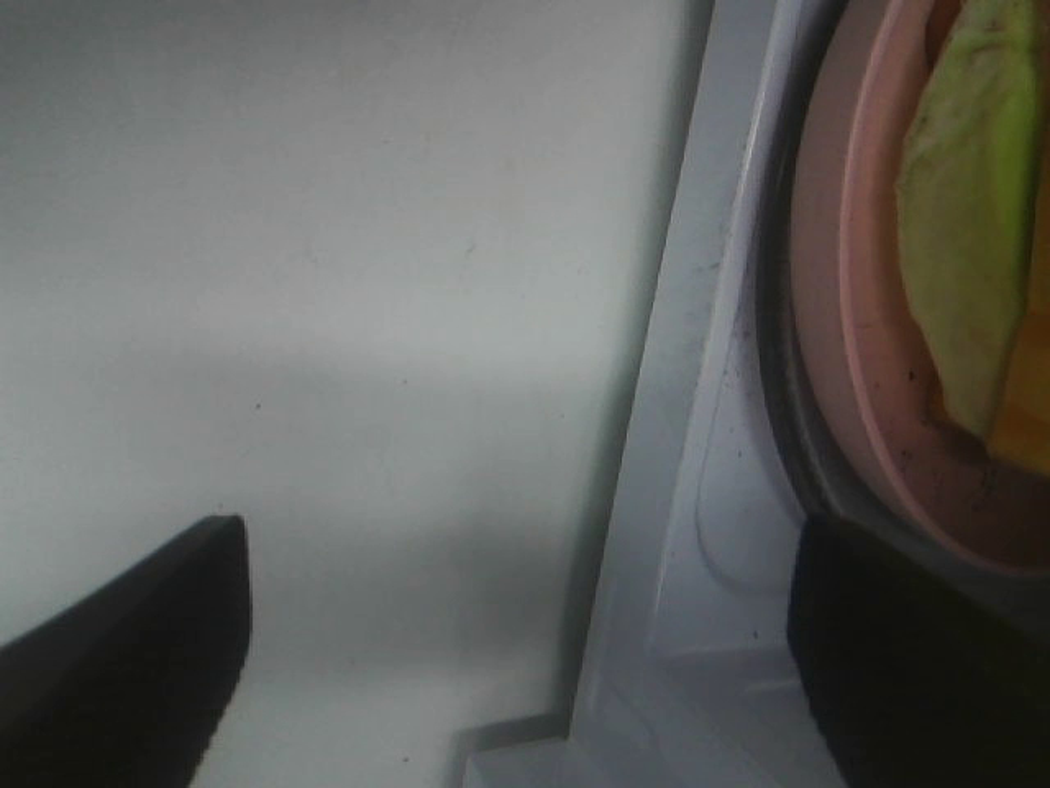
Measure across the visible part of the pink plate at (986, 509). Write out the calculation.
Actual size: about 13.5 cm
Edge pixels: (833, 38), (958, 553)
Size in the image = sqrt((958 - 833)^2 + (553 - 38)^2) = 530 px
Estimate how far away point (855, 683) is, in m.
0.103
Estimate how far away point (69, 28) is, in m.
0.191
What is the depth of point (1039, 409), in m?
0.216
